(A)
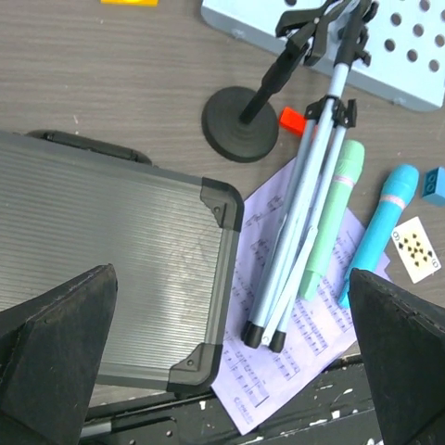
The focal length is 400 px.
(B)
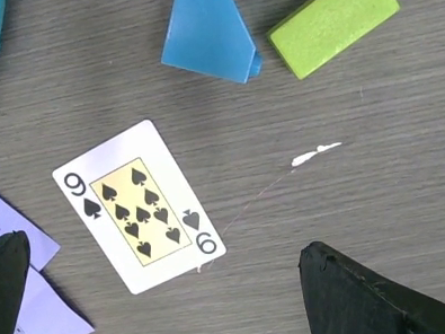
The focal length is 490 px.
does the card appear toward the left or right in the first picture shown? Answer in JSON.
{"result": "right"}

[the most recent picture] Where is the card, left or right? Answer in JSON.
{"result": "left"}

